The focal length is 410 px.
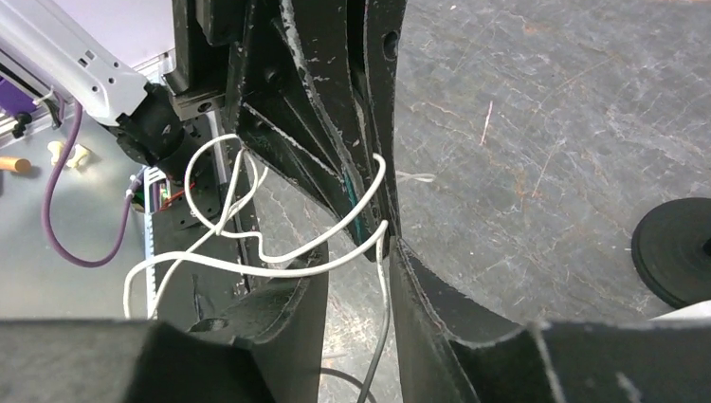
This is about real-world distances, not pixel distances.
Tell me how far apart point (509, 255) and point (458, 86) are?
0.244m

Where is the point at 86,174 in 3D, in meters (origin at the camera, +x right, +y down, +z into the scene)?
(-0.432, -0.044, 0.660)

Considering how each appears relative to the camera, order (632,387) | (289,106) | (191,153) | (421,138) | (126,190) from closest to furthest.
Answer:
1. (632,387)
2. (289,106)
3. (421,138)
4. (191,153)
5. (126,190)

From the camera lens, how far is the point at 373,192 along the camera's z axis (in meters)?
0.146

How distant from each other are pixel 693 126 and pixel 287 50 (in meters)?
0.485

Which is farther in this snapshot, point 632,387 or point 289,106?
point 289,106

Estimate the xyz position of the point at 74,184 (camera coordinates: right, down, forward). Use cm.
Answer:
(-44.8, -2.7, 65.4)

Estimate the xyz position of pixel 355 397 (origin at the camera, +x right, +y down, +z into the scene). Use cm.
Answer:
(0.1, 18.8, 39.3)

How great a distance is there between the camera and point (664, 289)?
352 millimetres

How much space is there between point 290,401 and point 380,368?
355mm

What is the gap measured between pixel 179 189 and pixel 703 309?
580mm

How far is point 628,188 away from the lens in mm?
416

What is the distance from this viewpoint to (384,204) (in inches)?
6.08

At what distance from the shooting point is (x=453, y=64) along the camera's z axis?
1.845ft

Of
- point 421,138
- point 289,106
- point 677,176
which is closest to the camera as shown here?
point 289,106

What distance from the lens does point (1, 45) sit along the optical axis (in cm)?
67.5

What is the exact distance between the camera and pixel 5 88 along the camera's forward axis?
0.736 metres

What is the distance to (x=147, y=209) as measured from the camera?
585mm

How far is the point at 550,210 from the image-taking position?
42.7 cm

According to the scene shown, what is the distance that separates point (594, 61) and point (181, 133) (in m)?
0.529

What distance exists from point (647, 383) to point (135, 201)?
0.664 m

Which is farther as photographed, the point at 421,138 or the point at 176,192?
the point at 176,192

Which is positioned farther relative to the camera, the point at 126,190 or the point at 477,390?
the point at 126,190
